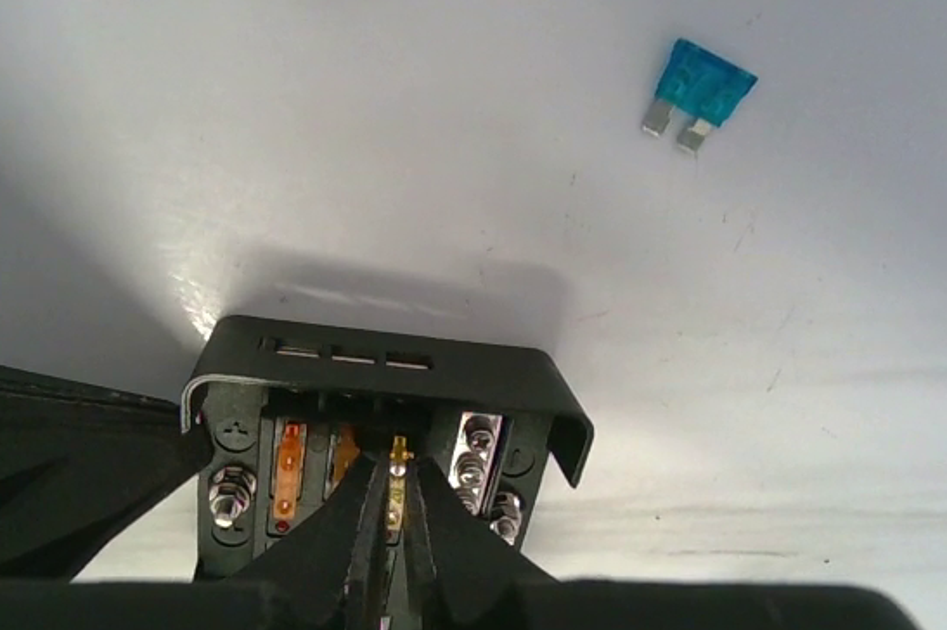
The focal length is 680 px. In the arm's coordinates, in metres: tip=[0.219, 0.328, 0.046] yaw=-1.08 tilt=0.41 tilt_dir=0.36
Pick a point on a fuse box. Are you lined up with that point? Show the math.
Fuse box: at (369, 374)
Going straight down, the gripper lands at: (382, 464)
Error right in the picture ≈ -0.002 m
Error up in the picture ≈ 0.020 m
Picture right, in the arm's axes = (cos(yaw), sin(yaw)) = (cos(-1.08), sin(-1.08)) = (0.471, -0.882)
Picture up, in the arm's axes = (-sin(yaw), cos(yaw)) = (0.882, 0.471)
Move = error right × picture right + error up × picture up = -0.002 × (0.471, -0.882) + 0.020 × (0.882, 0.471) = (0.017, 0.011) m
Goal = tip + move = (0.219, 0.328) + (0.017, 0.011) = (0.236, 0.339) m
Distance to move = √(0.017² + 0.011²) = 0.02025 m
Lined up (within 0.02 m)? 0.02025 ≥ 0.02, so no
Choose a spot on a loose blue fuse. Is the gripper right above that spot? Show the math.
Loose blue fuse: at (702, 92)
Going straight down, the gripper lands at: (382, 464)
Error right in the picture ≈ 0.070 m
Error up in the picture ≈ 0.074 m
Picture right, in the arm's axes = (cos(yaw), sin(yaw)) = (cos(-1.08), sin(-1.08)) = (0.471, -0.882)
Picture up, in the arm's axes = (-sin(yaw), cos(yaw)) = (0.882, 0.471)
Move = error right × picture right + error up × picture up = 0.070 × (0.471, -0.882) + 0.074 × (0.882, 0.471) = (0.098, -0.027) m
Goal = tip + move = (0.219, 0.328) + (0.098, -0.027) = (0.317, 0.301) m
Distance to move = √(0.098² + (-0.027)²) = 0.102 m
Lined up (within 0.02 m)? 0.102 ≥ 0.02, so no
